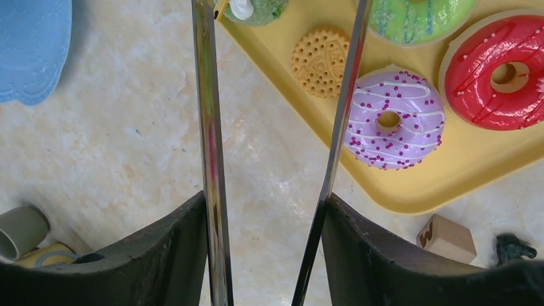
From the camera's view, a person staring at the red donut seen at (524, 39) hears 'look at the purple donut seen at (395, 96)'. Which way do they turn, left or right?
=> left
If you packed items into a bag while scanning the picture left to right, would the red donut seen at (524, 39) go in after the purple donut seen at (395, 96)?
=> yes
